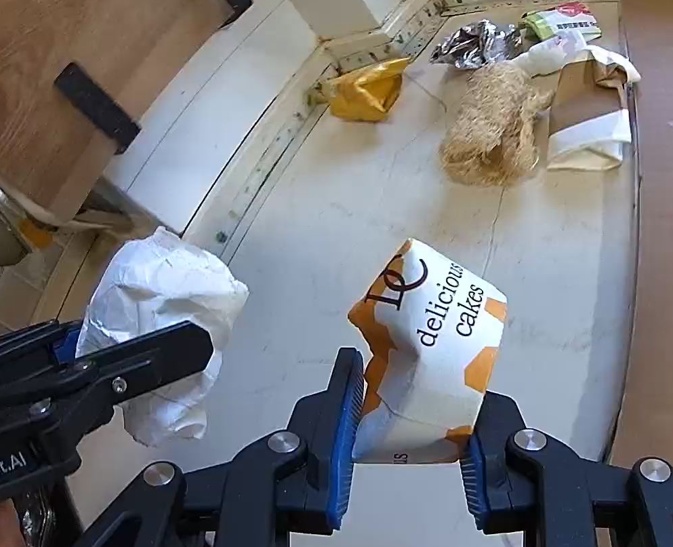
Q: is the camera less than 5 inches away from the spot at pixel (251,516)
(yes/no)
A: yes
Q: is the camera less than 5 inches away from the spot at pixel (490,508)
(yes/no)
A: yes
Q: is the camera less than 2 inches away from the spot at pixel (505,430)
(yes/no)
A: no
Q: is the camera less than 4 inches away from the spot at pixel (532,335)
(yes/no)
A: no
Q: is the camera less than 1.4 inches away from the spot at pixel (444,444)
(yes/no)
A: no
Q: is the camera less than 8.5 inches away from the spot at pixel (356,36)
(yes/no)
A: no
